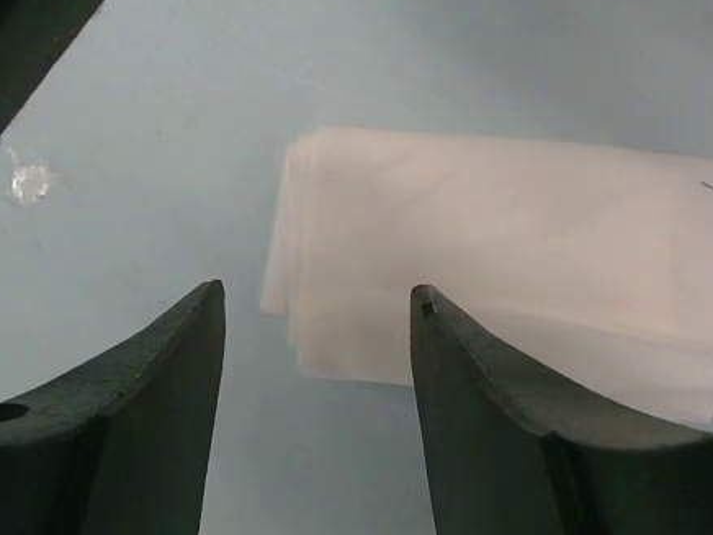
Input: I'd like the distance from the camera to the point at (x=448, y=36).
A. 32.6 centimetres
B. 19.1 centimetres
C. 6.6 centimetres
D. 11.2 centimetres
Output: B
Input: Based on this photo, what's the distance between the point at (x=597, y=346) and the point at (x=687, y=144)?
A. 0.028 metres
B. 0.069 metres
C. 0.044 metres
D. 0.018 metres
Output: B
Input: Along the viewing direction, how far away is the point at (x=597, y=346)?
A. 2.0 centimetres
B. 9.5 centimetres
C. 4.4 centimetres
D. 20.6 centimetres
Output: D
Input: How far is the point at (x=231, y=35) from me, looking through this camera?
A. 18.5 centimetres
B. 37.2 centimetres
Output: A
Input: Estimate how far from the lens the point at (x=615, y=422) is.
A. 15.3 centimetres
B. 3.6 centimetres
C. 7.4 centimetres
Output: C
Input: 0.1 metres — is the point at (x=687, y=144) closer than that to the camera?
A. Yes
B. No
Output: B
